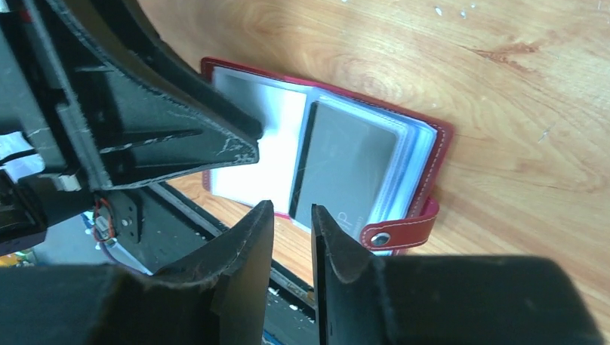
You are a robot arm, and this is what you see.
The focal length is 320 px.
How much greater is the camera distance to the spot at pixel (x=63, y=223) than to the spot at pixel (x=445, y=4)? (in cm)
39

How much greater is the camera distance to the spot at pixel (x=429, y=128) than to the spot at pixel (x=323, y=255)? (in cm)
7

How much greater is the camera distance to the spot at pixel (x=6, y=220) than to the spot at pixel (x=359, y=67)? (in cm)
13

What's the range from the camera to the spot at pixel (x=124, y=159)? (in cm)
17

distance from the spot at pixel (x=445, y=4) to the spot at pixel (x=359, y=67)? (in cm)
5

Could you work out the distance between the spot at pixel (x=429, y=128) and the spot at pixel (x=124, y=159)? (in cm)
16

